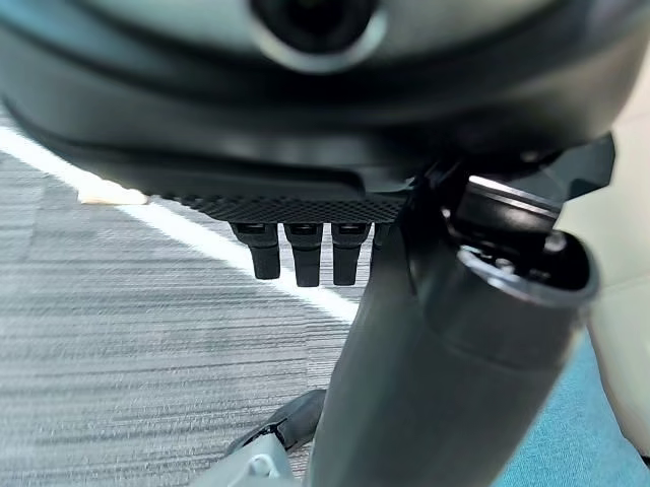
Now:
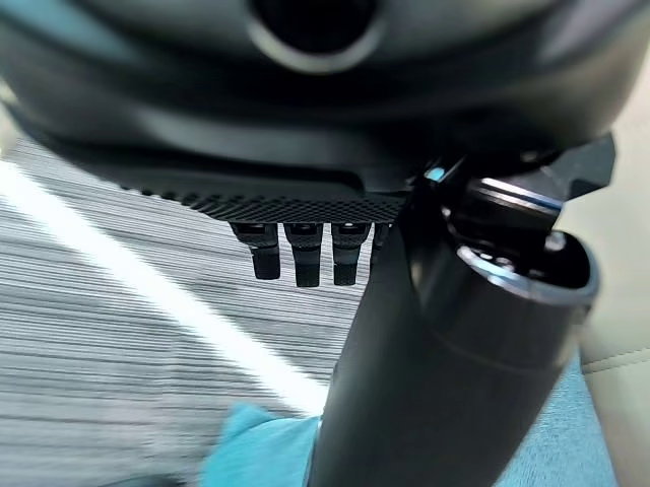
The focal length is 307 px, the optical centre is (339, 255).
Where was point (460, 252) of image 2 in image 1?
on the gripper
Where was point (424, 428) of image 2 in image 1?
on the gripper
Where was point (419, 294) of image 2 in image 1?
on the gripper
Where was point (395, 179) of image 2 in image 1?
on the gripper
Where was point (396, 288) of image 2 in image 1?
on the gripper
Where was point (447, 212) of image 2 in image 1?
on the gripper
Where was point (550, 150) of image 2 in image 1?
on the gripper
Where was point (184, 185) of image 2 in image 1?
on the gripper
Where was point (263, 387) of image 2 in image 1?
hidden
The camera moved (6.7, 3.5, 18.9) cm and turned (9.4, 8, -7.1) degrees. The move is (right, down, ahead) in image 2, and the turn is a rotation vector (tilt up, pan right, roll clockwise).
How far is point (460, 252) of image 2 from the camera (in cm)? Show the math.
In image 1: it moves with the camera, so can't triangulate
Depth by eye ≈ 5.6 cm
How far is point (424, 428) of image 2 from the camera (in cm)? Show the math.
In image 1: it moves with the camera, so can't triangulate
Depth by eye ≈ 7.2 cm
